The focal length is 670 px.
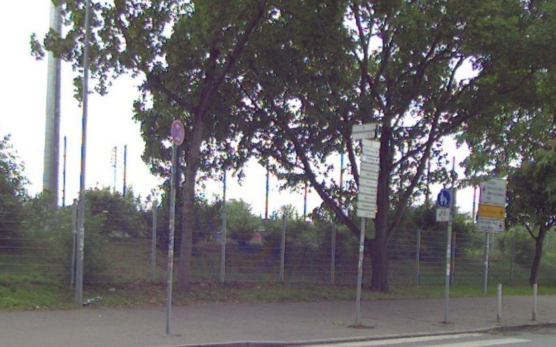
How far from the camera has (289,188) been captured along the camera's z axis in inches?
992

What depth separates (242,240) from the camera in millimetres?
24494

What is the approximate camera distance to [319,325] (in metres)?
13.6

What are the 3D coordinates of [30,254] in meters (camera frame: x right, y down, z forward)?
(-6.66, 2.05, 17.42)

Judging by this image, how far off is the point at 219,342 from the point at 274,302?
634 centimetres

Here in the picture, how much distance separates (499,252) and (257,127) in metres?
20.2

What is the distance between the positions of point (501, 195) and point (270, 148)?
1376 centimetres

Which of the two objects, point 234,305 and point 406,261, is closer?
point 234,305

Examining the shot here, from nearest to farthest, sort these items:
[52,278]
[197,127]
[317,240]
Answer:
1. [52,278]
2. [197,127]
3. [317,240]

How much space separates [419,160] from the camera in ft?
78.2

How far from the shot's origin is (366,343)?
38.8 ft

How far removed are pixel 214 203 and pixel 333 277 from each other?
205 inches

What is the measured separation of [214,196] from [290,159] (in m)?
3.67

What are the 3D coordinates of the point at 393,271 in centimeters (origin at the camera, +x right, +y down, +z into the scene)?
(463, 384, 2727)

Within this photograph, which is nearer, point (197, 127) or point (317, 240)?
point (197, 127)

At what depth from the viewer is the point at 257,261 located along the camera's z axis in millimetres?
23186

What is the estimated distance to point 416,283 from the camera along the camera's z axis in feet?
84.2

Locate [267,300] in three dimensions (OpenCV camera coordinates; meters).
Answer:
(-0.29, 3.26, 17.71)

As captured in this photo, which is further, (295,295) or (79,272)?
(295,295)

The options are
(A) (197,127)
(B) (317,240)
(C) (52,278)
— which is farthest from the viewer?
(B) (317,240)

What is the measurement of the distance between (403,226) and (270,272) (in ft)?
33.1

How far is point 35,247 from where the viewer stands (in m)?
17.9

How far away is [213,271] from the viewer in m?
20.1
